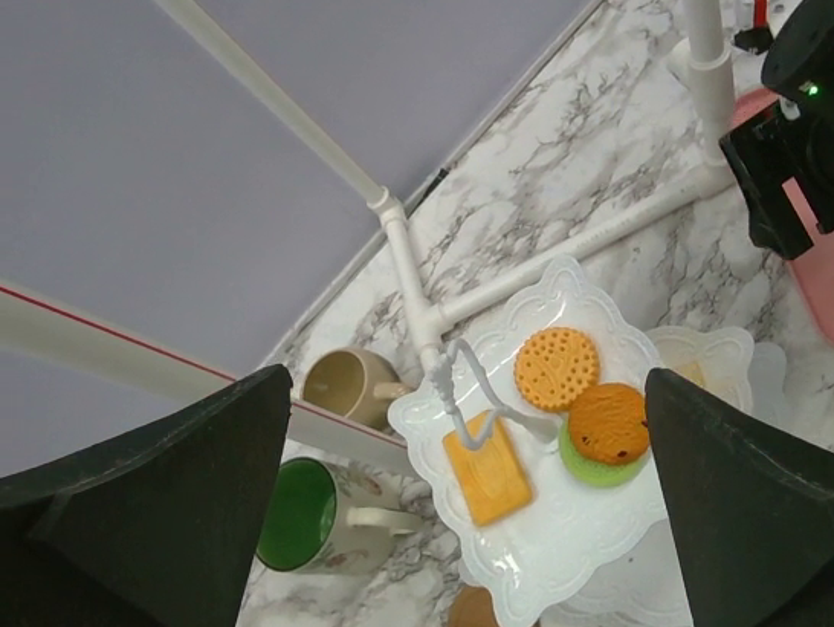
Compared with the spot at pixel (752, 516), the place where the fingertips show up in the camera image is higher.
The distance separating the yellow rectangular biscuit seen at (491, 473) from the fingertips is 19.0 cm.
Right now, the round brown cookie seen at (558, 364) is 18.4 cm from the gripper tips.
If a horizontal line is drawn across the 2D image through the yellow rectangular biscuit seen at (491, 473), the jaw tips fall above it.
